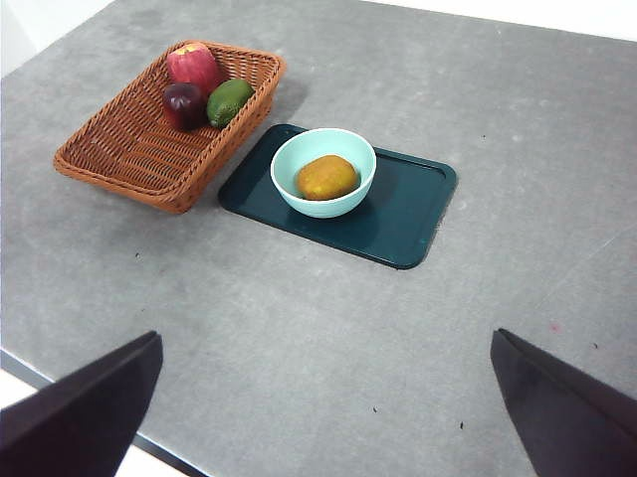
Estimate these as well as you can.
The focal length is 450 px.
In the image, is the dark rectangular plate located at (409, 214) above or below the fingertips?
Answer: above
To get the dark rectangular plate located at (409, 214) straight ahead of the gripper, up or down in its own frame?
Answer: down
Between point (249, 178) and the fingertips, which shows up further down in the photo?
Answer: the fingertips
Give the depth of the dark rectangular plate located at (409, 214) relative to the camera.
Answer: about 0.524 metres
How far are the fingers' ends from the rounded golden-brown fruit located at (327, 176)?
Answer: about 0.398 metres
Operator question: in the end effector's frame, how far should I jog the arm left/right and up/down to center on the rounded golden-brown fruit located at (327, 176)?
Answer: right: 0.002 metres and down: 0.047 metres
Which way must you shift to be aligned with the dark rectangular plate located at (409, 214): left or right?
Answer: right
